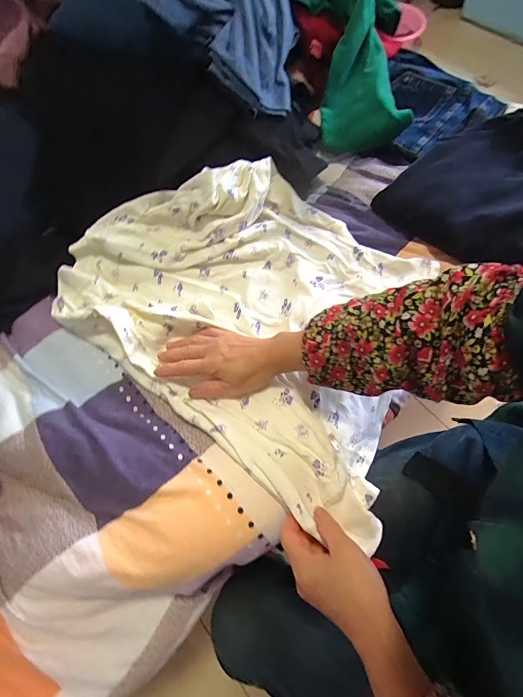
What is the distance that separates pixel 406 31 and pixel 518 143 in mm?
1357

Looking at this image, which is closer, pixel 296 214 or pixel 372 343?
pixel 372 343

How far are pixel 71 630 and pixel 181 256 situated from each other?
47.4cm

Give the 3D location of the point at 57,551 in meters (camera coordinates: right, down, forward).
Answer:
(-0.216, 0.215, 0.366)

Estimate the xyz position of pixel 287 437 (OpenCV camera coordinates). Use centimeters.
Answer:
(2.9, 10.0, 39.1)

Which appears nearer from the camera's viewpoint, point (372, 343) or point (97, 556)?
point (372, 343)

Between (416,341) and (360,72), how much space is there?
0.539 metres

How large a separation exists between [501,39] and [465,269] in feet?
5.931

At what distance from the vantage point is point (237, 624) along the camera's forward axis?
411 mm

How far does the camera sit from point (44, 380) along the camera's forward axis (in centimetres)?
46.3

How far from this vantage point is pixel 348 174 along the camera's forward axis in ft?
1.973

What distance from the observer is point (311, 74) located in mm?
610

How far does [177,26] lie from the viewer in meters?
0.434

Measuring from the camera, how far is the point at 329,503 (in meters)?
0.370

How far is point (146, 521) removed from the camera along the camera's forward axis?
36.9 cm

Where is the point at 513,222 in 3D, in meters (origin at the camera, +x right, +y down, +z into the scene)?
(0.355, -0.177, 0.486)

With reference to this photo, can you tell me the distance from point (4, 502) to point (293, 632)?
0.370 m

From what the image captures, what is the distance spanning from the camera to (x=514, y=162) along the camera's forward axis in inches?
20.98

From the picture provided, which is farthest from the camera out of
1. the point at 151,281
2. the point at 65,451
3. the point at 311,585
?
the point at 151,281

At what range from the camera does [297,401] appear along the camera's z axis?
1.368 feet

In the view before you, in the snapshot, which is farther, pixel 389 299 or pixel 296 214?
pixel 296 214

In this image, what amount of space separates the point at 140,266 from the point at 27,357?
200mm

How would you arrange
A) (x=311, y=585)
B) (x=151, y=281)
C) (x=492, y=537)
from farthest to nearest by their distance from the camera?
(x=151, y=281)
(x=311, y=585)
(x=492, y=537)
